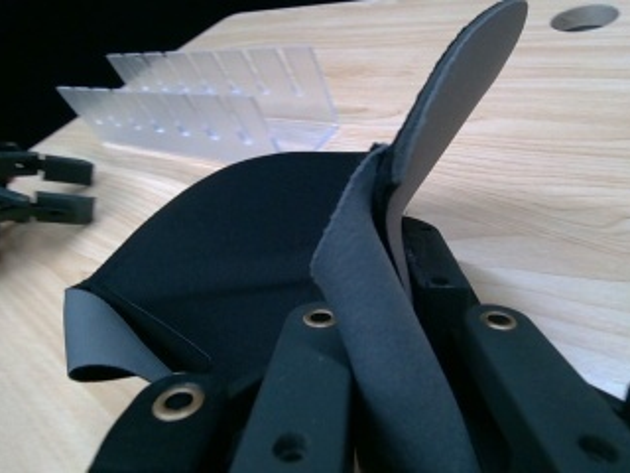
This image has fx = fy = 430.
- What's the camera depth reading for pixel (18,399)? In cm, please.
- 25.8 centimeters
- What's the length of the vector from pixel (18,399) to the mat seen at (229,267)? In cm, please.
- 15.6 centimeters
- Tell me the distance between the camera and the mat seen at (229,267). In cm, please.
- 21.3 centimeters
- Where along the depth axis is pixel (87,420), counting from the camera? In cm, please.
- 22.9 centimeters
- So how far away from us is pixel (416,81) in this picture? In cm, please.
- 35.8 centimeters
